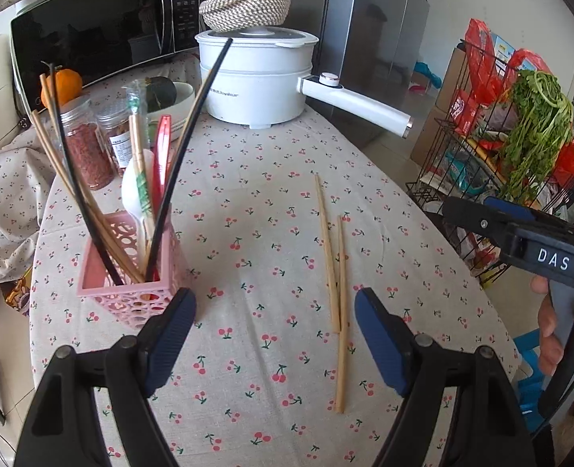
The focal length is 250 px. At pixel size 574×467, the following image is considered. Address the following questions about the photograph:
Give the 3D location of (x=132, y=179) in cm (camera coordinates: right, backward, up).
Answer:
(-11.3, -15.1, 3.9)

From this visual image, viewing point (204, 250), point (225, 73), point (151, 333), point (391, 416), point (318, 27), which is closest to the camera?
point (151, 333)

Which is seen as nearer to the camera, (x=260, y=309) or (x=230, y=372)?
(x=230, y=372)

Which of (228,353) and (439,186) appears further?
(439,186)

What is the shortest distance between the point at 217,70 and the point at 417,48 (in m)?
1.225

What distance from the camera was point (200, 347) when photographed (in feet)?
0.673

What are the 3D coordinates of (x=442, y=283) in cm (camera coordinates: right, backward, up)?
(20.2, -26.8, -6.5)

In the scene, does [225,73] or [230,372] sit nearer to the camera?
[230,372]

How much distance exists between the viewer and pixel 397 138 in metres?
1.136

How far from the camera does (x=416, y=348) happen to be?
2.79 inches

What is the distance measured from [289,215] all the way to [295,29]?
20.20 inches

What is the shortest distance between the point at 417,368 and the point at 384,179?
371mm

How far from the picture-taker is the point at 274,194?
0.340 metres

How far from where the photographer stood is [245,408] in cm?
17.5

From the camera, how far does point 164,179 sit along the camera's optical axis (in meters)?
0.154

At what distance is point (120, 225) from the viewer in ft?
0.573

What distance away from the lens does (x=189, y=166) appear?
35.5cm

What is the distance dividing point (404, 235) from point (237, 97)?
349mm

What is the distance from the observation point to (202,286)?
0.803ft

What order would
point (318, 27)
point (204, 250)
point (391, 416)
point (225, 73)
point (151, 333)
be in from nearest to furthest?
point (151, 333)
point (391, 416)
point (204, 250)
point (225, 73)
point (318, 27)

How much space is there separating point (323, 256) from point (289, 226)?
0.192ft

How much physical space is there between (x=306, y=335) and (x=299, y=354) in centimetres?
2.1

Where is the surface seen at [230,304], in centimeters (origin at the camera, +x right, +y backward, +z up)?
(-5.6, -23.7, -7.2)
